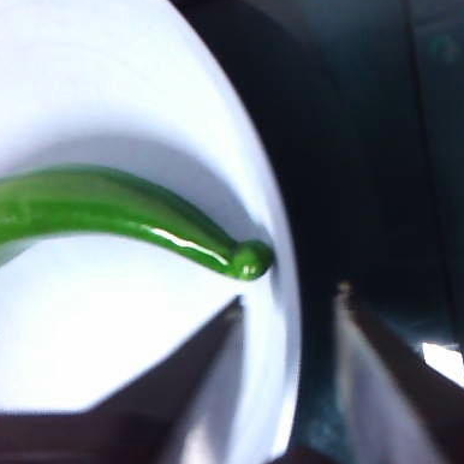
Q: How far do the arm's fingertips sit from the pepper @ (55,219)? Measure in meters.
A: It measures 0.066 m.
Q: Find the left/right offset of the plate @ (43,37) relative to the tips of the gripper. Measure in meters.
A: Looks like 0.071 m left.
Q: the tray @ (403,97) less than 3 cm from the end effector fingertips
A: no
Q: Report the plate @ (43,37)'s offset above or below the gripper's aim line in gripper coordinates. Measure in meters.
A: The gripper should go 0.060 m up.
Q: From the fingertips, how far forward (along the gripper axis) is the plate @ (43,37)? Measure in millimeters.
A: 49 mm from the fingertips.
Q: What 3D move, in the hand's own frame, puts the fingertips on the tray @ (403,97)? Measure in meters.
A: You'd move 0.027 m right, 0.049 m up and 0.014 m forward.
